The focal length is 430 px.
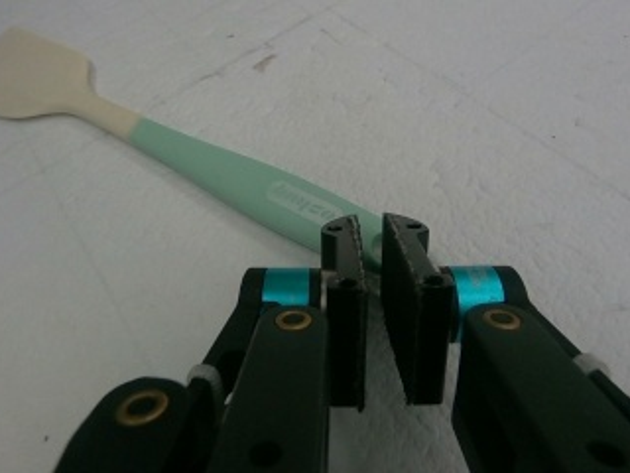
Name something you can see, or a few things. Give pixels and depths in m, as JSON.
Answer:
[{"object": "spatula", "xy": [235, 178], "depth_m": 0.132}]

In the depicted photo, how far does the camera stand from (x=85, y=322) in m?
0.115

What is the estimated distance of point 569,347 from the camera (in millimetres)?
63

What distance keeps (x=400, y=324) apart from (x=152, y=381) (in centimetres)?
4.5

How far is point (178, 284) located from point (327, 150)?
6.0 centimetres

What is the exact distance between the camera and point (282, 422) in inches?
1.89

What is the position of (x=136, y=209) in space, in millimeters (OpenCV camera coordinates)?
(-55, -8, 133)

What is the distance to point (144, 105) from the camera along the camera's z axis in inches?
6.26

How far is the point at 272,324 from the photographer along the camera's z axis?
0.066 metres

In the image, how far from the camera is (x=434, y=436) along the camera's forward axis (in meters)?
0.090

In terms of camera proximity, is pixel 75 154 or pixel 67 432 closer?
pixel 67 432

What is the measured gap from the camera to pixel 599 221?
110mm

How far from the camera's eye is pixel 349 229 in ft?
0.297

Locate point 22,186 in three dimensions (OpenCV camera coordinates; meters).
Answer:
(-0.098, -0.017, 0.145)

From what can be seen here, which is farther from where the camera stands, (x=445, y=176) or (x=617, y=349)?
(x=445, y=176)

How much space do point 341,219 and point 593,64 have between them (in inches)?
4.47

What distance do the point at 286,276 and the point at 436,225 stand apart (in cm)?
5.3

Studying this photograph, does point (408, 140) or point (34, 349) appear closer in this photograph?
point (34, 349)
